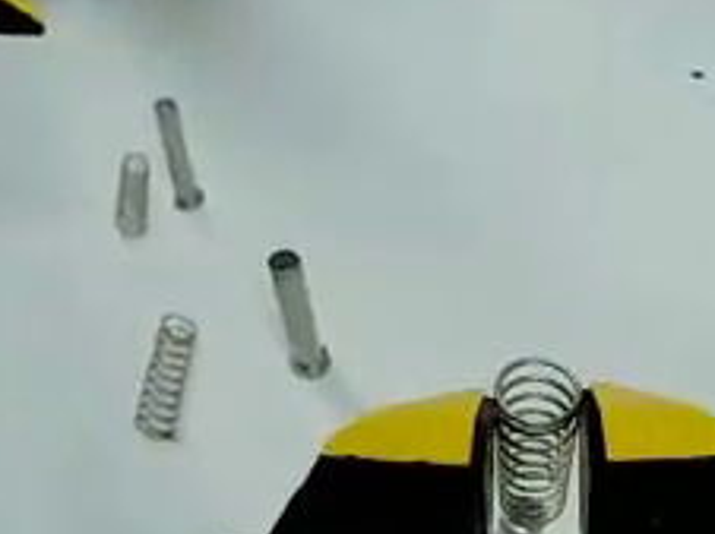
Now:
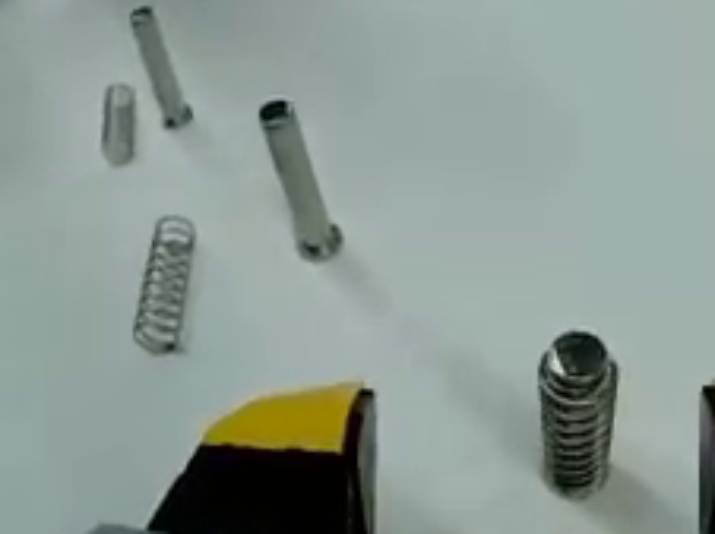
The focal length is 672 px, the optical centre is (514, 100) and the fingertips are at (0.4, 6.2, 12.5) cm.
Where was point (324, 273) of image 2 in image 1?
[311, 389]
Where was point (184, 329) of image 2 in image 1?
[181, 420]
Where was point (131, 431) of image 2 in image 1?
[128, 509]
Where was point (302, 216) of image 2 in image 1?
[296, 339]
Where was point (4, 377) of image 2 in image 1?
[12, 432]
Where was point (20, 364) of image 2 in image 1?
[28, 424]
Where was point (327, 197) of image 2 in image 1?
[316, 324]
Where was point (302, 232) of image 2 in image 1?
[294, 349]
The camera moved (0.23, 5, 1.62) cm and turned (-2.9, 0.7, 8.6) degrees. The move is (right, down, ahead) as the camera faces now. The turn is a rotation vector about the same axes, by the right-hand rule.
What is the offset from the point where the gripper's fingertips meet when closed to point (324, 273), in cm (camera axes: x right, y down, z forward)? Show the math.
Match in image 1: (311, 389)
Lens distortion: too large to triangulate
Depth: about 21.5 cm
Right of the camera: about -6.4 cm
Down from the camera: about 5.8 cm
From the fingertips = (right, down, depth) - fingertips = (-6.4, 5.8, 21.5) - (0.4, 6.2, 12.5) = (-6.8, -0.4, 9.0) cm
Between the fingers? no
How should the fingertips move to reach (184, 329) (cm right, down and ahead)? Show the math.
Match in image 1: (181, 420)
Lens distortion: too large to triangulate
Depth: about 19.3 cm
Right of the camera: about -10.9 cm
Down from the camera: about 7.6 cm
From the fingertips = (right, down, depth) - fingertips = (-10.9, 7.6, 19.3) - (0.4, 6.2, 12.5) = (-11.3, 1.4, 6.8) cm
Between the fingers? no
